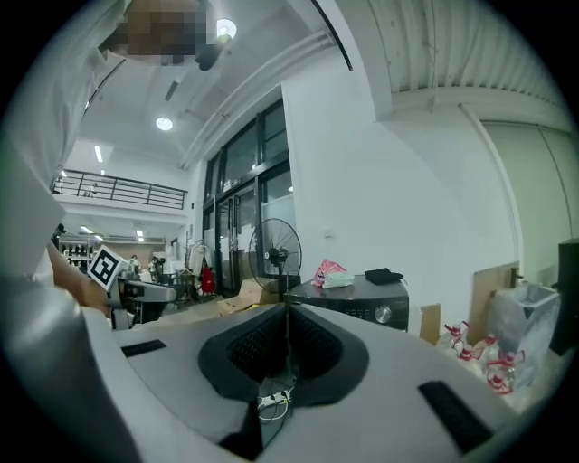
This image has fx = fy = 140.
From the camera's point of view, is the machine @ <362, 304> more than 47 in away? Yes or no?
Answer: No.
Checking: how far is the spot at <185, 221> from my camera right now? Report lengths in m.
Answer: 4.22 m.
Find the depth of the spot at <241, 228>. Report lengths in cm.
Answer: 273 cm.
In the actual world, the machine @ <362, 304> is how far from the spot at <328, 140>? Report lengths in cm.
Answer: 171 cm.
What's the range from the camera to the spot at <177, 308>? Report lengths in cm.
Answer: 215 cm.
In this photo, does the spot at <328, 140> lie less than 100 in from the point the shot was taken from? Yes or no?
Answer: Yes.
